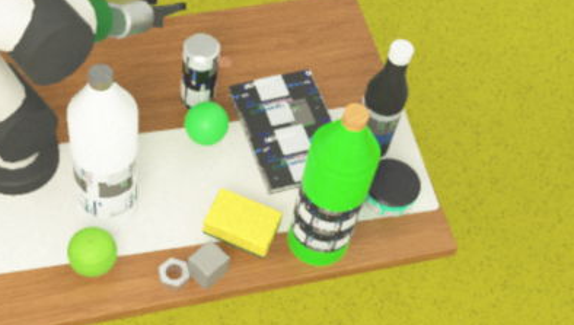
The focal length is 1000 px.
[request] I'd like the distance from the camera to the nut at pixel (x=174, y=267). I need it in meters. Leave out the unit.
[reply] 1.39
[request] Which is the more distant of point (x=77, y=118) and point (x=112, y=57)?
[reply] point (x=112, y=57)
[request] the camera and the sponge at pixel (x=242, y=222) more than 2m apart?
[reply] No
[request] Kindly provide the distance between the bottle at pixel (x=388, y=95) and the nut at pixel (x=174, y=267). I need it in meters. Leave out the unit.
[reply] 0.38
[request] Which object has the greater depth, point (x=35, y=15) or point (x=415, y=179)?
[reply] point (x=415, y=179)
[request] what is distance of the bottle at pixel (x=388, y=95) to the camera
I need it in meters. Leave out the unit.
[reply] 1.41
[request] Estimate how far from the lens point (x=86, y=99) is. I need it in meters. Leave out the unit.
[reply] 1.20
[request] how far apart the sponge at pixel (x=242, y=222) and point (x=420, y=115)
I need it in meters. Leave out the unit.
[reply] 1.44
